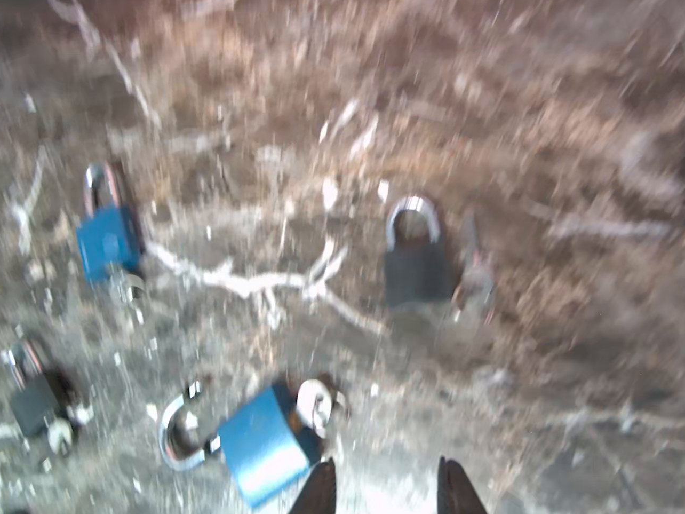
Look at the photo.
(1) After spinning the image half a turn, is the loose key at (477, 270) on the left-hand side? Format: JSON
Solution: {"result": "yes"}
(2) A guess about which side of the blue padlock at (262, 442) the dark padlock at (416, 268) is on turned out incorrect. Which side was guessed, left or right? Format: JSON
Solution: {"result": "left"}
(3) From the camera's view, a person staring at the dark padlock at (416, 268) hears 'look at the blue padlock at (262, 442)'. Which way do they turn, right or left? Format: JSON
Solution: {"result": "left"}
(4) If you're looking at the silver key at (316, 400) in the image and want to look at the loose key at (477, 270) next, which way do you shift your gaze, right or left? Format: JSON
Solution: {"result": "right"}
